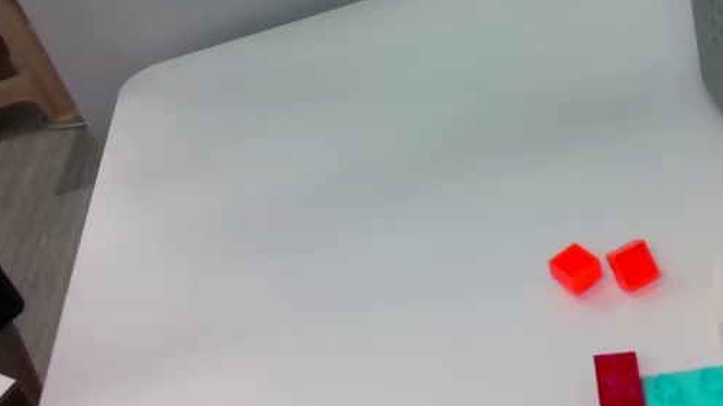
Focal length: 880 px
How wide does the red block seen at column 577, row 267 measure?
18 mm
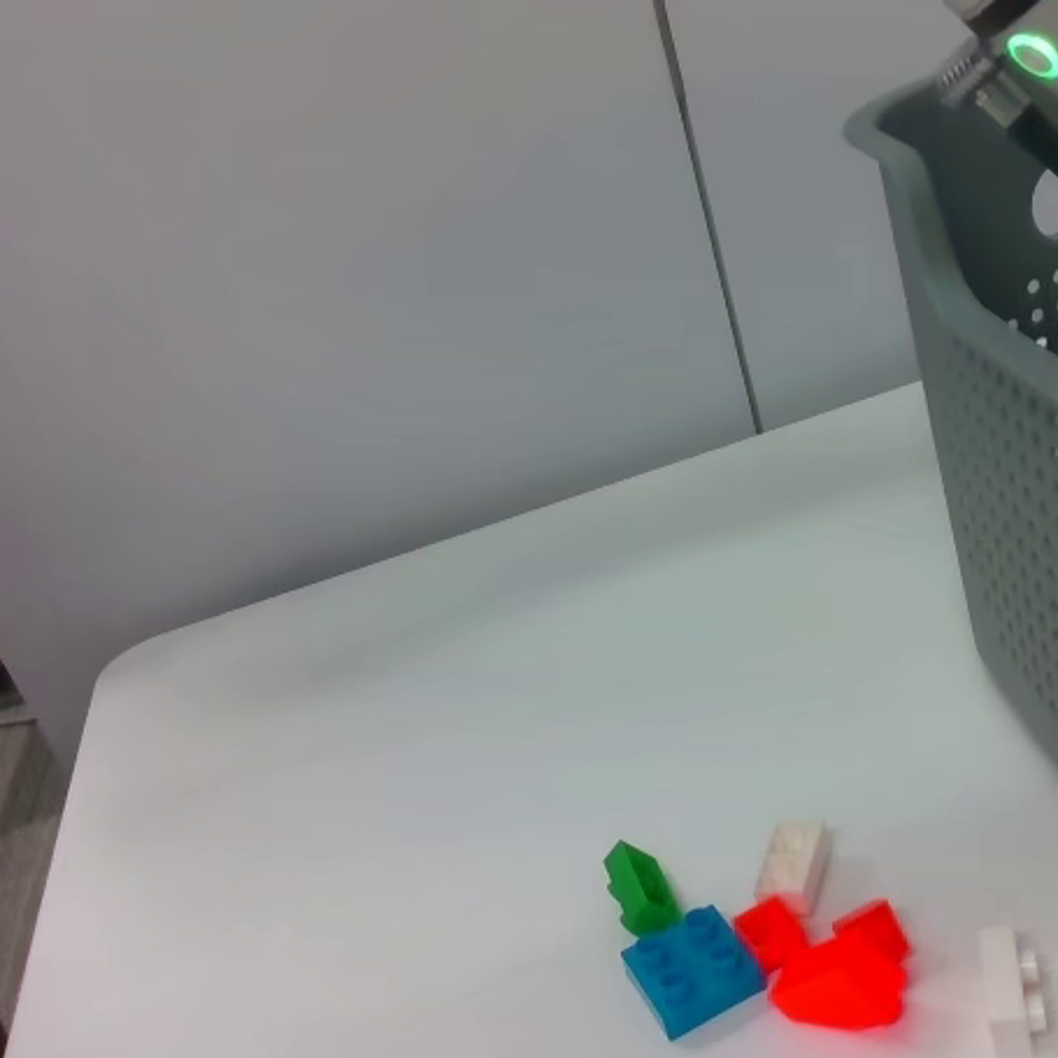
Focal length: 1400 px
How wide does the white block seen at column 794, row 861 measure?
18 mm
